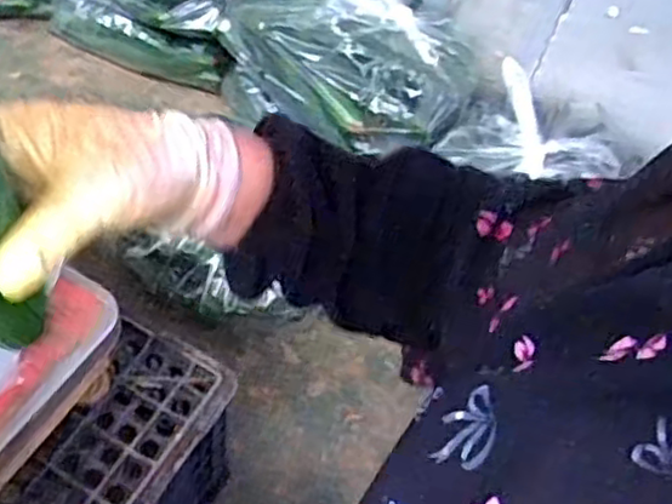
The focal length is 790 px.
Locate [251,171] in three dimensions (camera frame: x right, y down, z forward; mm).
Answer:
(-42, -40, 387)

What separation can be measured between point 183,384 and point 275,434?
0.867 ft

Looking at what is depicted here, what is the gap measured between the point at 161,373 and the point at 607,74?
2.617ft

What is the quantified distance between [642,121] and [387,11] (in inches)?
15.83

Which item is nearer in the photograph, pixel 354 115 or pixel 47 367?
pixel 47 367

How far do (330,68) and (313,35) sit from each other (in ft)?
0.16

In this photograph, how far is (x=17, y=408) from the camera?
61.2 cm

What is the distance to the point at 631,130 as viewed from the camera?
1202 millimetres

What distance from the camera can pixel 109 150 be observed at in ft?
1.09

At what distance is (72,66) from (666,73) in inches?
38.96

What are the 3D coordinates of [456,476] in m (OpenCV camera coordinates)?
(0.036, 0.069, 0.250)

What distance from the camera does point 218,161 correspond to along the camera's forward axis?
14.92 inches

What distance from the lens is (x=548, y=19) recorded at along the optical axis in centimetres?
117.1

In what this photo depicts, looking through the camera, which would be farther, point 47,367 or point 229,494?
point 229,494

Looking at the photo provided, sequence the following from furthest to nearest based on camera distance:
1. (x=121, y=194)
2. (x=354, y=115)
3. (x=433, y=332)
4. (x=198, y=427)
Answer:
(x=354, y=115) > (x=198, y=427) > (x=433, y=332) > (x=121, y=194)

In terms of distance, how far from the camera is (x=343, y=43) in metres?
1.07

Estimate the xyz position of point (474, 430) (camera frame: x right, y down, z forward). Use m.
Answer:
(0.042, 0.055, 0.251)

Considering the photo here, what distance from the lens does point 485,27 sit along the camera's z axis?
1.20m

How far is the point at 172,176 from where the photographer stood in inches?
13.71

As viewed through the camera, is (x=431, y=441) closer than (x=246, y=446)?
Yes

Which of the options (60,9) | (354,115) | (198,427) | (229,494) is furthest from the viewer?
(60,9)

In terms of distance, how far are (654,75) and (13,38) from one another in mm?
1080

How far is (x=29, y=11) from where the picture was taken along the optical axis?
137.9 centimetres
